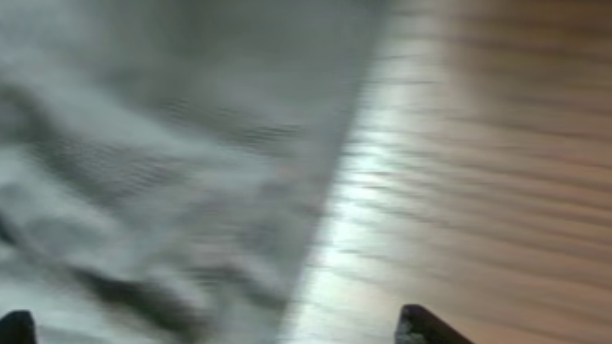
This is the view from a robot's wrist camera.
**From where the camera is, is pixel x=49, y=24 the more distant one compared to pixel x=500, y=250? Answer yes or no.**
no

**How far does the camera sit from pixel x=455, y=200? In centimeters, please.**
about 13.3 cm

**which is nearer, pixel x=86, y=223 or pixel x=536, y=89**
pixel x=536, y=89

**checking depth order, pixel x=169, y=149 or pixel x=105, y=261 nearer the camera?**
pixel x=169, y=149

